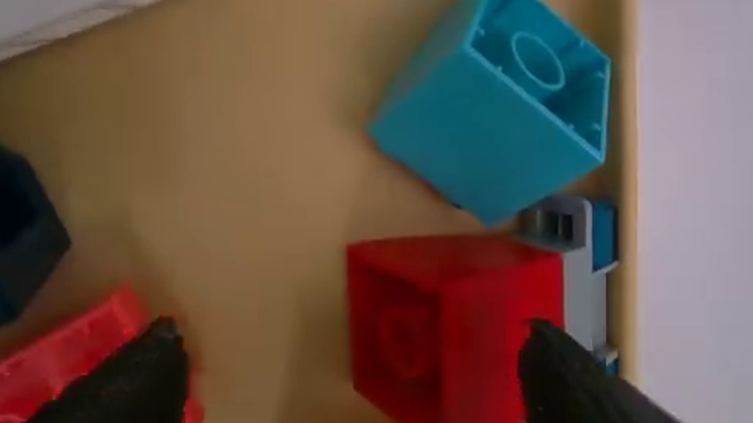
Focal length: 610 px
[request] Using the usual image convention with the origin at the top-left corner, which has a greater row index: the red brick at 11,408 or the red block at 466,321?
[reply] the red brick
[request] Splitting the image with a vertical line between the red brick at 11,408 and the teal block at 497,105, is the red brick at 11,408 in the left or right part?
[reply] left
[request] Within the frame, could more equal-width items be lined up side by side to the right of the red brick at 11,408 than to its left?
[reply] yes
